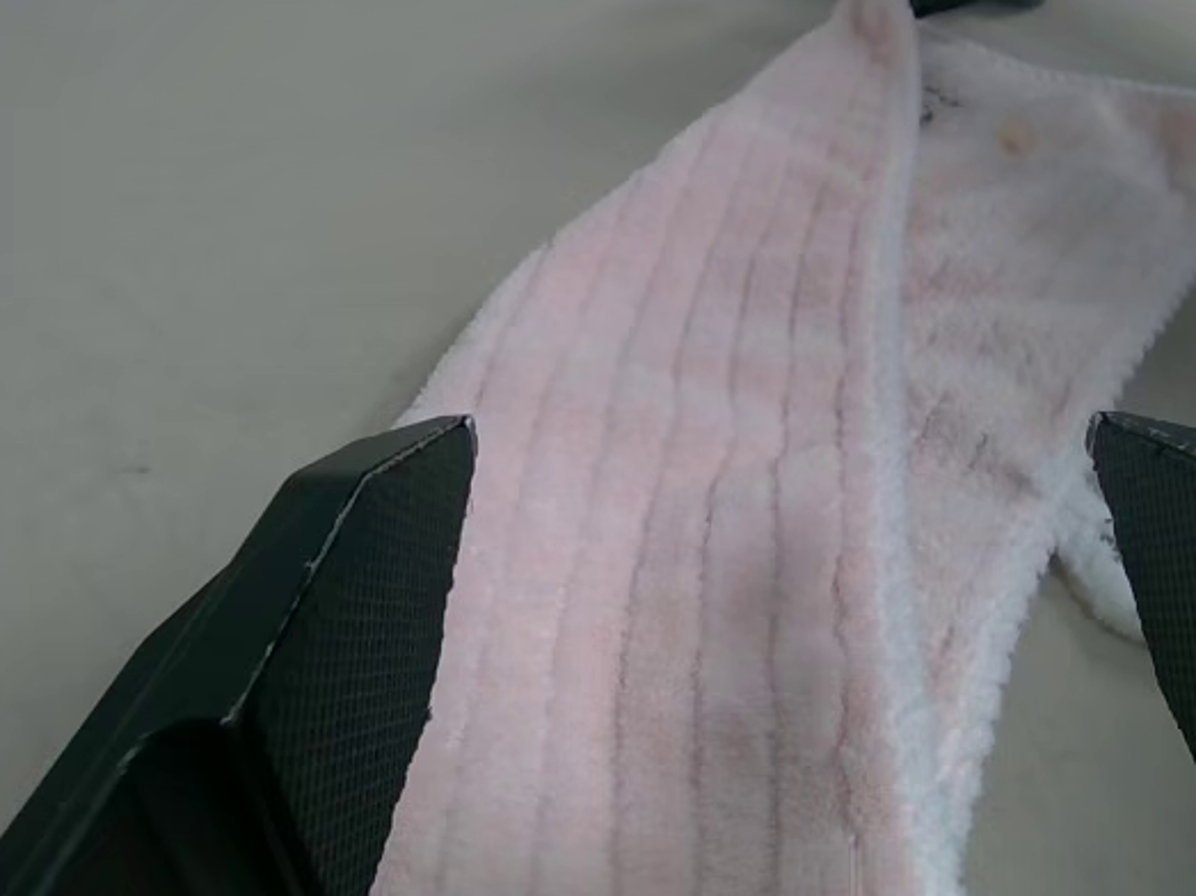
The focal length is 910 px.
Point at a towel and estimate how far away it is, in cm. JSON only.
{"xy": [785, 392], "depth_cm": 19.4}
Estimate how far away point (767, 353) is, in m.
0.204
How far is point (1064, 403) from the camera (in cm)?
20.7
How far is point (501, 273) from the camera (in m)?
0.236
